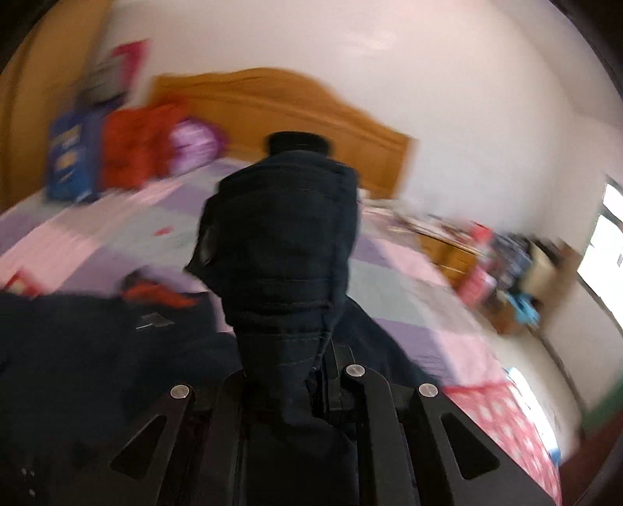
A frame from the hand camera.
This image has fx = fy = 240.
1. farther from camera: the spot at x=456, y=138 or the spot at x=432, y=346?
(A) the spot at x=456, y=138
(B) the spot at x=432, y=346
A
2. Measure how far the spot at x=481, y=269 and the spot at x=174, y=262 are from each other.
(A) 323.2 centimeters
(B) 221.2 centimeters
B
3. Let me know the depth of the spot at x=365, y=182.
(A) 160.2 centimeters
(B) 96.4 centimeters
A
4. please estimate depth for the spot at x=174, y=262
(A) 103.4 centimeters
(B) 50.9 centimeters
B
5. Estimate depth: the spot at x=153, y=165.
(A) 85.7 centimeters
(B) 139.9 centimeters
A
